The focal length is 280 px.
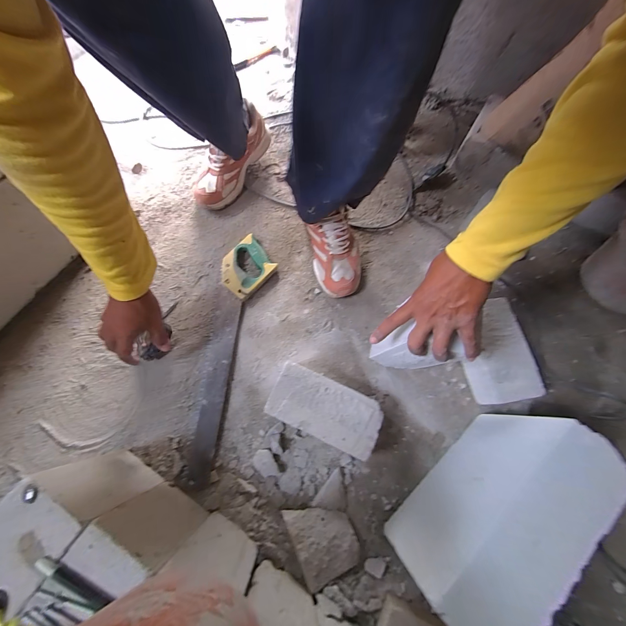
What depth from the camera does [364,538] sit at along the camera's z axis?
1.593 feet

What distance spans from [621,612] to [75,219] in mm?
1001

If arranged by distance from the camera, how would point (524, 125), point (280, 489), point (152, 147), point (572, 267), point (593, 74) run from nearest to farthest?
point (593, 74), point (280, 489), point (524, 125), point (572, 267), point (152, 147)

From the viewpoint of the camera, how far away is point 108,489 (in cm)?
39.2

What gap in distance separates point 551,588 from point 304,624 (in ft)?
1.009

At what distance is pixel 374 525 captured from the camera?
0.492 m

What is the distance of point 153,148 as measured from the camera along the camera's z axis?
772mm

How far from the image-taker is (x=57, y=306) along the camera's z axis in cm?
61.5

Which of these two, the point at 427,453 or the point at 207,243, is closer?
the point at 427,453

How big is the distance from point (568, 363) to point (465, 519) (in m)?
0.444

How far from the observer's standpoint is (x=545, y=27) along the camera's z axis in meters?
0.683

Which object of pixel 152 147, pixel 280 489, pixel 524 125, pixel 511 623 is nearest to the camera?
pixel 511 623

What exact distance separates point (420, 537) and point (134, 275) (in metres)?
0.563

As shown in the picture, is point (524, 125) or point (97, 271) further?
point (524, 125)

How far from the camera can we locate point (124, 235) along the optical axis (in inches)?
14.55

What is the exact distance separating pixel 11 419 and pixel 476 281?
84.5cm

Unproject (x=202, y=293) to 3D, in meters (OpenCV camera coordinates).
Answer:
(-0.255, -0.046, 0.639)

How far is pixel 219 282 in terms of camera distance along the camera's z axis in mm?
646

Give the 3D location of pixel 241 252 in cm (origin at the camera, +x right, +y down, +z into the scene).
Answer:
(-17.3, -14.6, 66.8)

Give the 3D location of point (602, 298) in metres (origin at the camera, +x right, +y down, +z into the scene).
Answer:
(0.652, -0.033, 0.621)

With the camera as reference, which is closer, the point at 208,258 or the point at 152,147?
the point at 208,258

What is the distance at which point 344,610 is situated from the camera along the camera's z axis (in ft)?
1.424

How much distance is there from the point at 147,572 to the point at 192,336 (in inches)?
15.16
